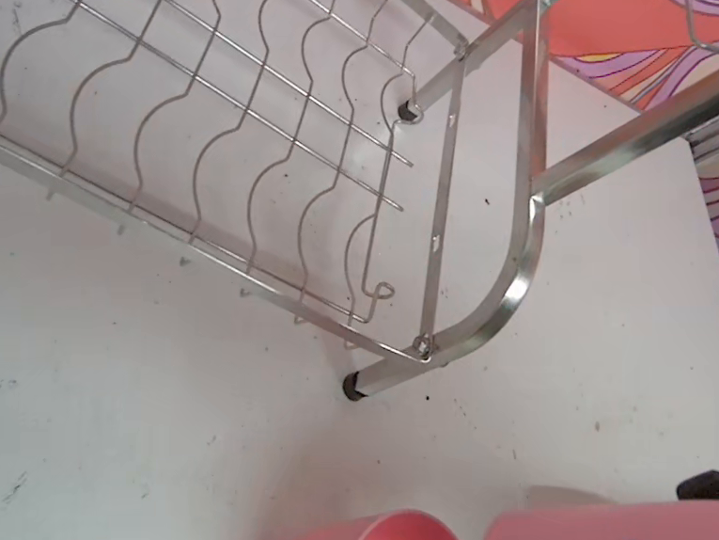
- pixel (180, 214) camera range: 38 cm.
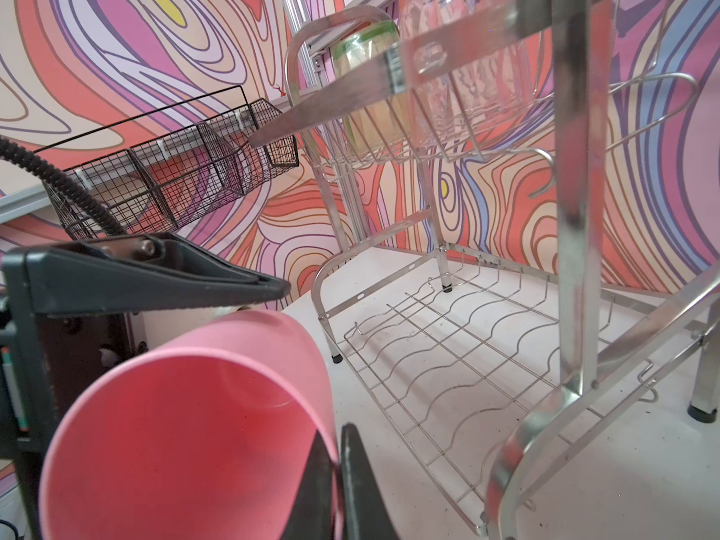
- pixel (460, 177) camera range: 58 cm.
